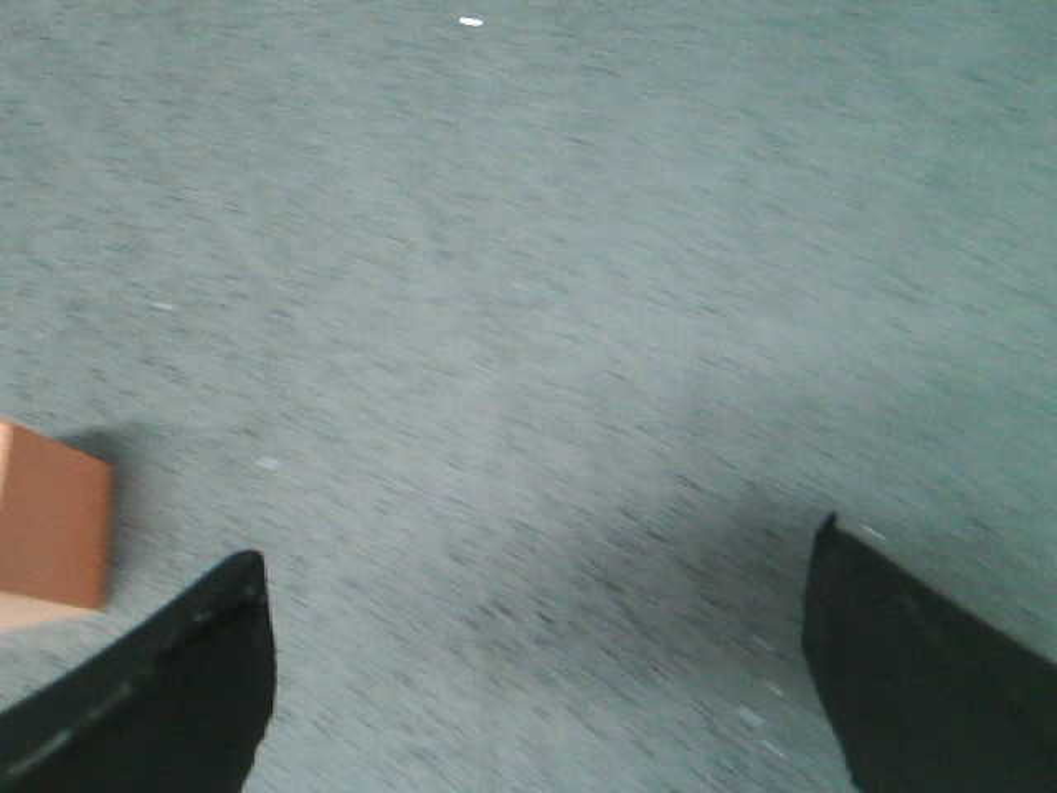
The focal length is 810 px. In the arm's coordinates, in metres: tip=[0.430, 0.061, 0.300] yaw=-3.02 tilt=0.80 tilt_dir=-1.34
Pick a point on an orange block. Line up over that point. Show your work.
Orange block: at (56, 488)
Where the gripper would land: (601, 695)
Gap right in the picture ~ -0.193 m
Gap up in the picture ~ 0.073 m
Picture right, in the arm's axes = (cos(yaw), sin(yaw)) = (cos(-3.02), sin(-3.02)) = (-0.993, -0.121)
Picture up, in the arm's axes = (-sin(yaw), cos(yaw)) = (0.121, -0.993)
Move = gap right * picture right + gap up * picture up = -0.193 * (-0.993, -0.121) + 0.073 * (0.121, -0.993) = (0.200, -0.049) m
Goal = tip + move = (0.430, 0.061) + (0.200, -0.049) = (0.630, 0.012) m
Distance to move = sqrt(0.200**2 + (-0.049)**2) = 0.206 m
Lined up already (within 0.02 m)? 0.206 >= 0.02, so no
